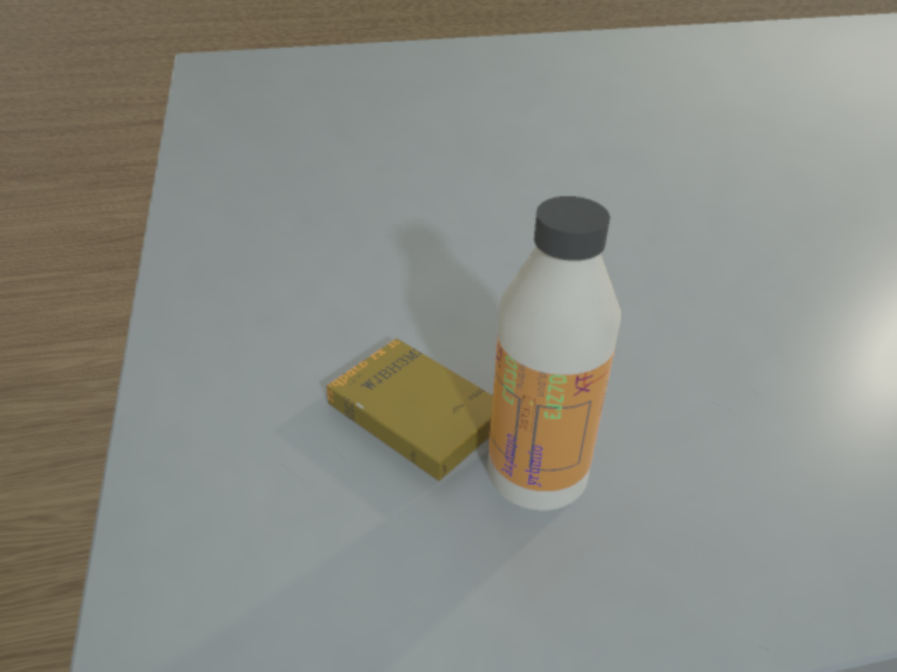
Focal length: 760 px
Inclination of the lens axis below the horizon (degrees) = 40
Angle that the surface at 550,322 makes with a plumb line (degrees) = 24
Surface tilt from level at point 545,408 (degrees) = 90
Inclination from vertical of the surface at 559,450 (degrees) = 0
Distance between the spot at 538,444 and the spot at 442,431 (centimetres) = 7
